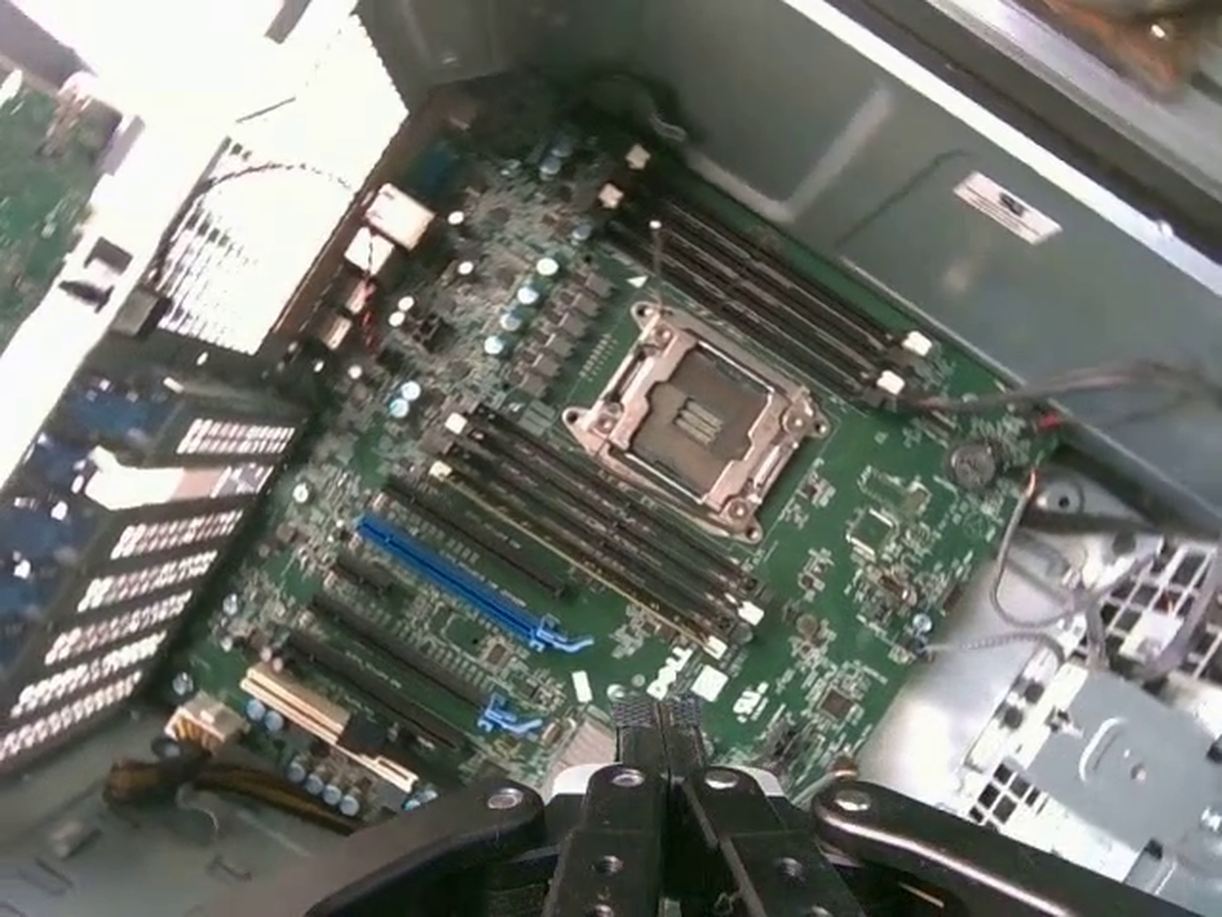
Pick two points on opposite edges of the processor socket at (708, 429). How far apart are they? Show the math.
Physical span ≈ 8.5 cm
Edges: (617, 371), (780, 474)
Span in the image = √((780 − 617)² + (474 − 371)²) = 193 px
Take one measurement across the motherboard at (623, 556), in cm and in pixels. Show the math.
Physical span ≈ 30.0 cm
Edges: (317, 353), (873, 723)
Span in the image = √((873 − 317)² + (723 − 353)²) = 668 px
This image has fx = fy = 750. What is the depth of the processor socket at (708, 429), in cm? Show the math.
Depth = focal length × physical span / span in the image = 750 × 8.5 / 193 = 33.0 cm
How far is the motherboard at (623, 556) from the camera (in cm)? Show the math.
Depth = focal length × physical span / span in the image = 750 × 30.0 / 668 = 33.7 cm
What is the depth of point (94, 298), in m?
0.18
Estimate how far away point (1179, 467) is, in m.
0.32
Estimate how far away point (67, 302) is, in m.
0.18
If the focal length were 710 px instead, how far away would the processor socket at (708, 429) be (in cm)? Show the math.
Depth = focal length × physical span / span in the image = 710 × 8.5 / 193 = 31.3 cm
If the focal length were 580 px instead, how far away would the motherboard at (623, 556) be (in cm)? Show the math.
Depth = focal length × physical span / span in the image = 580 × 30.0 / 668 = 26.0 cm
